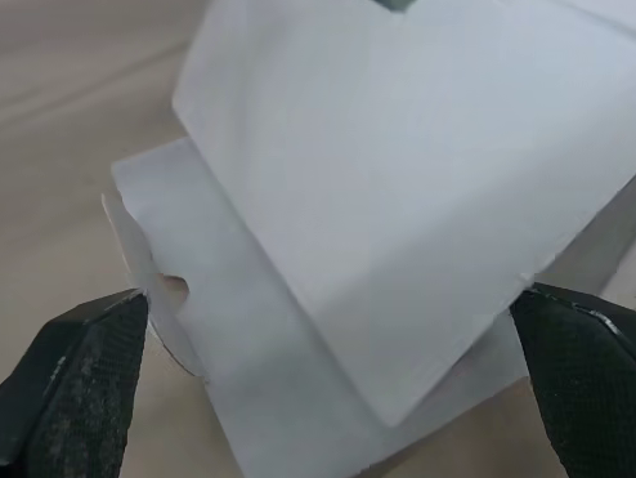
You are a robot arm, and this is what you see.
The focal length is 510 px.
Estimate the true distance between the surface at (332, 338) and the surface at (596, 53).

7.9 cm

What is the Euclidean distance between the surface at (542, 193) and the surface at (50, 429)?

8.3 cm

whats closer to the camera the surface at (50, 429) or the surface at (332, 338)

the surface at (50, 429)

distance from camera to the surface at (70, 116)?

23.6 cm

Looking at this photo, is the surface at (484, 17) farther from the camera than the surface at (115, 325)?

yes

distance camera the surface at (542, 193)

8.9 cm

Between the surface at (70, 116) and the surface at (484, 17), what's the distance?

20.1 cm

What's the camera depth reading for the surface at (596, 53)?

9.1 cm

